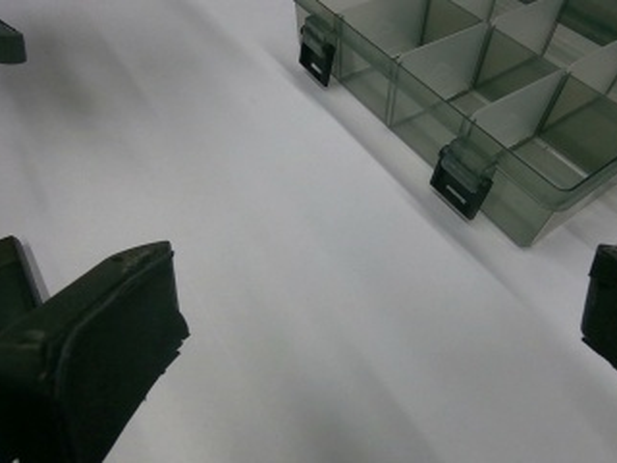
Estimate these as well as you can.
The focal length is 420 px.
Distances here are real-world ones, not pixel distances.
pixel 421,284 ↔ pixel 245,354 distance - 8 cm
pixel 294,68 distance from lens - 26 cm
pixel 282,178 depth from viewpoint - 21 cm
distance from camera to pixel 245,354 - 16 cm
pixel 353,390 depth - 15 cm
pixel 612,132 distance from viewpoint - 18 cm
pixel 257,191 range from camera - 20 cm
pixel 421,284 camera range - 17 cm
